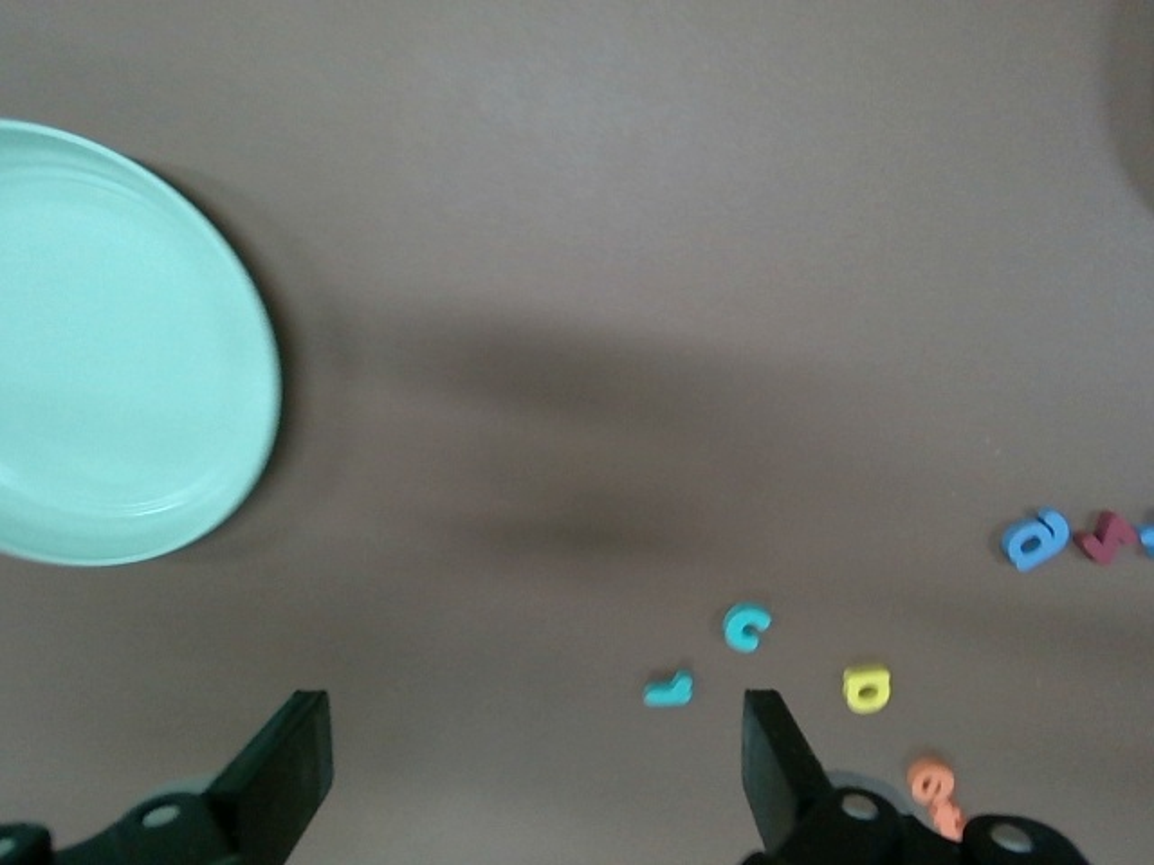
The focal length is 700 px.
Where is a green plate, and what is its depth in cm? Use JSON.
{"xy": [141, 370], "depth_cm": 33.0}
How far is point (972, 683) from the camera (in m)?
0.396
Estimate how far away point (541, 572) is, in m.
0.370
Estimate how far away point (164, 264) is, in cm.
31.5
